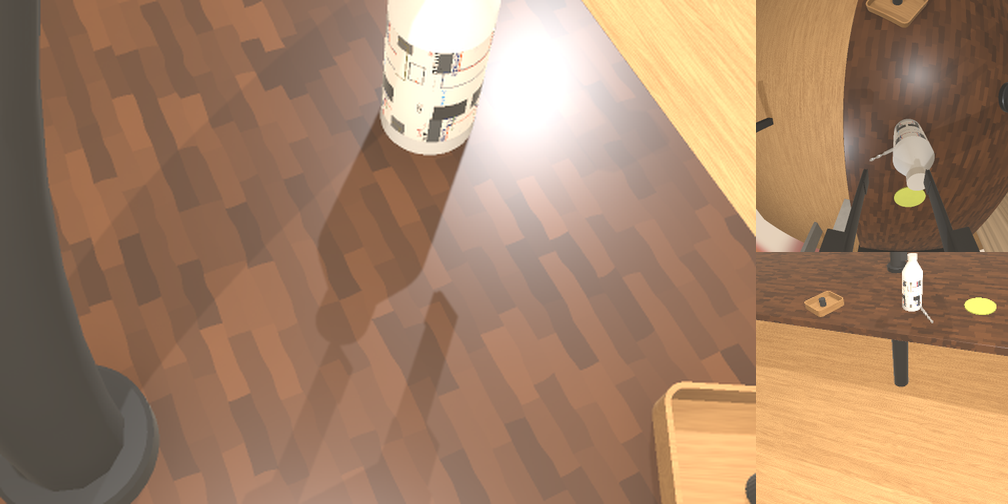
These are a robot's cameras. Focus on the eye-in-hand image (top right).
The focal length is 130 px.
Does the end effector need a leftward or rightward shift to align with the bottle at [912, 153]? right
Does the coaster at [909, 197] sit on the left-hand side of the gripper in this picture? No.
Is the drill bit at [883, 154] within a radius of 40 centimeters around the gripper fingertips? Yes.
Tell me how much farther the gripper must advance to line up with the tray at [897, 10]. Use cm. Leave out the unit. 17.2
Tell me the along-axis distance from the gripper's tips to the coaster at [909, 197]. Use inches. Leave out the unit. 7.1
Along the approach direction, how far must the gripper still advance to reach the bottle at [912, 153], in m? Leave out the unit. 0.041
